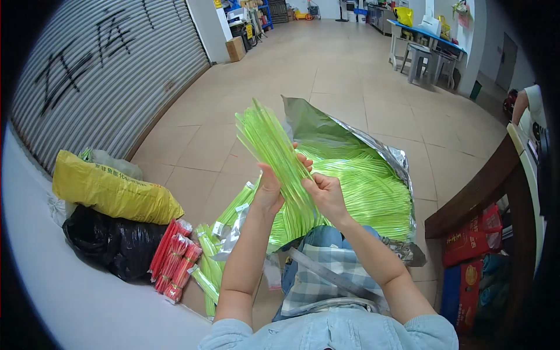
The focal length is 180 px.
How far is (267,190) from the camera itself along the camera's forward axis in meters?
0.31

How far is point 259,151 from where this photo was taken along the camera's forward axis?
305 millimetres

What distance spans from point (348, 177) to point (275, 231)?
45.3 centimetres

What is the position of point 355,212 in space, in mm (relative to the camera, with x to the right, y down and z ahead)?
(367, 176, 777)

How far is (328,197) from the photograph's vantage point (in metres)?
0.30

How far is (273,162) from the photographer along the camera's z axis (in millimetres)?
310

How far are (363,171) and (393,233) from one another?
36.0 centimetres

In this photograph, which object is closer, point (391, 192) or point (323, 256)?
point (323, 256)

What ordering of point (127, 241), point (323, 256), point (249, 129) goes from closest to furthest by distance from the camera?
point (249, 129) → point (323, 256) → point (127, 241)

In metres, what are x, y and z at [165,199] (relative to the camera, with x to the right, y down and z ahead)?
(-0.744, 0.161, 1.027)

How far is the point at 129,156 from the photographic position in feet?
5.42

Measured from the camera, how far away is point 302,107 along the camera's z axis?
1.04 meters

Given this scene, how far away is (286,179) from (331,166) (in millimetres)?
664

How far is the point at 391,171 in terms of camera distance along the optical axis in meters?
0.80

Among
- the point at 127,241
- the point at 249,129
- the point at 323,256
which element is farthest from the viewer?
the point at 127,241

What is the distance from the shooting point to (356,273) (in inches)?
15.19

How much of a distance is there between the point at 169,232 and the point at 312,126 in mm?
1110

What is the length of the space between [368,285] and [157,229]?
3.875ft

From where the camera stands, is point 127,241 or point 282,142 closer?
point 282,142

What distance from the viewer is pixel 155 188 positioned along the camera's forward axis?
0.94 meters

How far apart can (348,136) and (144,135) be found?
92.71 inches

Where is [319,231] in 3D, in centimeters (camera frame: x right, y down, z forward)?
(13.0, 17.5, 52.7)

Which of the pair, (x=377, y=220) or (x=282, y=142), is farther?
(x=377, y=220)
